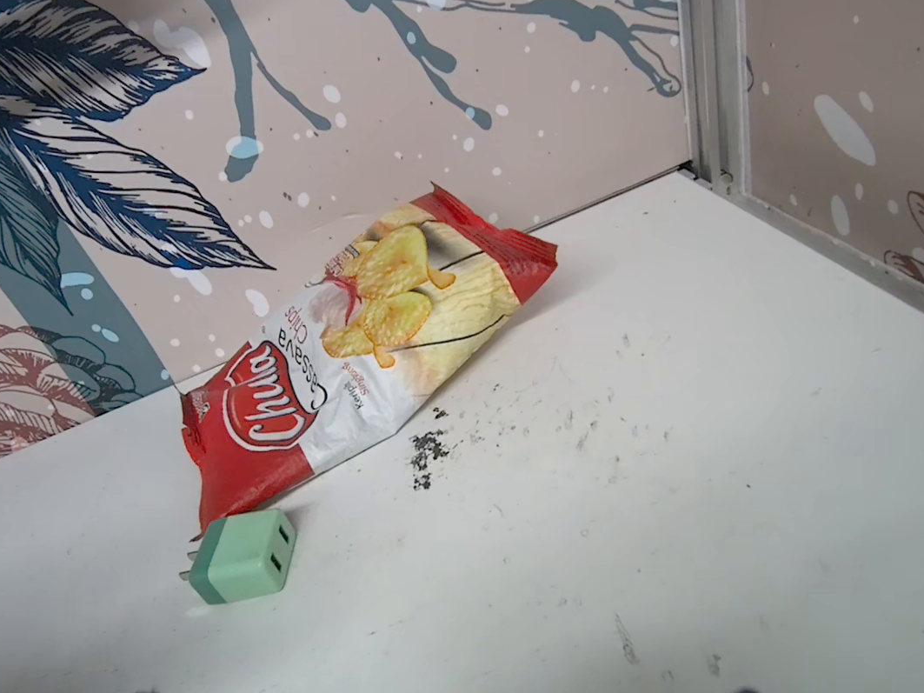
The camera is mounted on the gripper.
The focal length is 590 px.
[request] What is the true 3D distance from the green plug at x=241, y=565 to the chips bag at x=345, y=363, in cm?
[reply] 13.8 centimetres
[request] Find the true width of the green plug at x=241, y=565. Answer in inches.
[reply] 2.1 inches
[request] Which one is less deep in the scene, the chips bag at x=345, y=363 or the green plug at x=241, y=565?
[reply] the green plug
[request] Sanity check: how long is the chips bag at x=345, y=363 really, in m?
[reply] 0.256 metres
